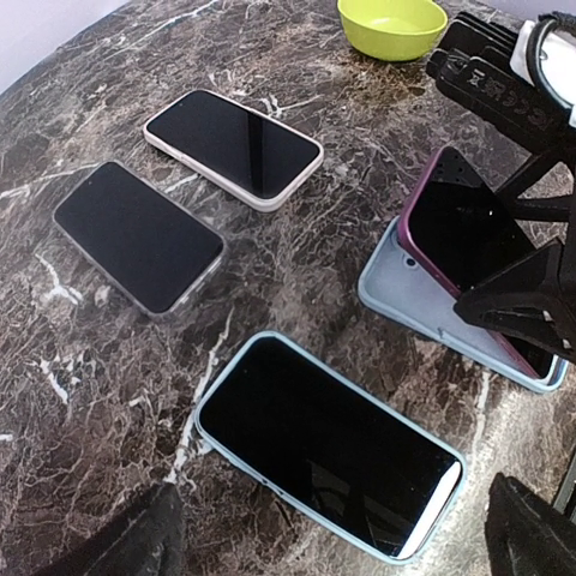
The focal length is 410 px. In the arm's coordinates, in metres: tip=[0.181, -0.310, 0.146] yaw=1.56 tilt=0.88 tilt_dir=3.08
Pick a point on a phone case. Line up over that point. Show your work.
Phone case: pixel (222, 450)
Spot straight below the gripper: (321, 494)
Gap right in the picture ≈ -0.055 m
Gap up in the picture ≈ 0.022 m
Picture right, in the arm's axes = (cos(yaw), sin(yaw)) = (cos(1.56), sin(1.56)) = (0.011, 1.000)
Picture up, in the arm's axes = (-sin(yaw), cos(yaw)) = (-1.000, 0.011)
Move = gap right × picture right + gap up × picture up = -0.055 × (0.011, 1.000) + 0.022 × (-1.000, 0.011) = (-0.023, -0.055) m
New position = tip + move = (0.181, -0.310) + (-0.023, -0.055) = (0.158, -0.365) m
Distance to move = √((-0.023)² + (-0.055)²) = 0.060 m
Lined up already (within 0.02 m)? 0.060 ≥ 0.02, so no
